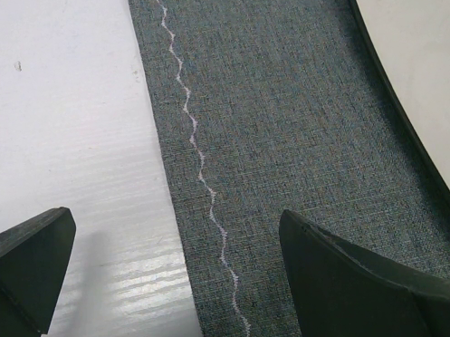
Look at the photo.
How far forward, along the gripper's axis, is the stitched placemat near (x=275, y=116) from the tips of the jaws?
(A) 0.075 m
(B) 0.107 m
(A) 0.075 m

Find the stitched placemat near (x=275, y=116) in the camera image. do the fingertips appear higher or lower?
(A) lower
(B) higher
(A) lower

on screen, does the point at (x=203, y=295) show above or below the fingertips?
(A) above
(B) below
(B) below

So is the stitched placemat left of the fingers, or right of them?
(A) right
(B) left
(A) right

